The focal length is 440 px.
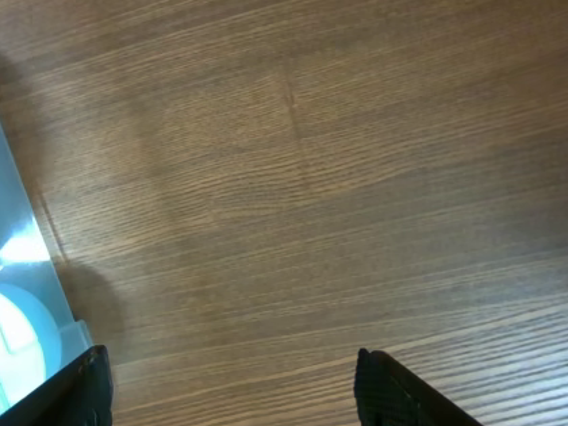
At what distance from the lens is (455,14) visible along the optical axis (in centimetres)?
31.8

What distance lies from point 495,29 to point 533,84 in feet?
0.155

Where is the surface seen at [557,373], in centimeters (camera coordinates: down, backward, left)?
(11.5, -33.3, -19.5)

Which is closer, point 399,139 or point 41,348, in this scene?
point 41,348

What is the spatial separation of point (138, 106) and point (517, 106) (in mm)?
272

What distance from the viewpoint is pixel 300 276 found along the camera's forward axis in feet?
1.071

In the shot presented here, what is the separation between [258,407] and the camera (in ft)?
1.088

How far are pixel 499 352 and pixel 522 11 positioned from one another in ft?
0.795

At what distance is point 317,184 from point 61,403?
26.8 cm

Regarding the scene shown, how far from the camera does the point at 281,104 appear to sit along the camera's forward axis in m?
0.319

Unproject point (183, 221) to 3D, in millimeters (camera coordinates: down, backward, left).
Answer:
(6, -323, 76)

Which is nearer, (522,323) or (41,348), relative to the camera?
(41,348)

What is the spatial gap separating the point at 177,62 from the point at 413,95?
17.2 centimetres

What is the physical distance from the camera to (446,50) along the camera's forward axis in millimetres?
319

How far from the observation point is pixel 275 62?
31.8 centimetres

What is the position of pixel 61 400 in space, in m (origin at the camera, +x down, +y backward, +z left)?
(0.030, -0.066, 0.035)

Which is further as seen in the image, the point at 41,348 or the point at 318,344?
the point at 318,344

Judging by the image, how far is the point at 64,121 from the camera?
1.044ft

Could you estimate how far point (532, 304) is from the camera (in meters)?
0.330

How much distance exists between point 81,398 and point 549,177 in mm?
340

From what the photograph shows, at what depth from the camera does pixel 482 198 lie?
12.79 inches
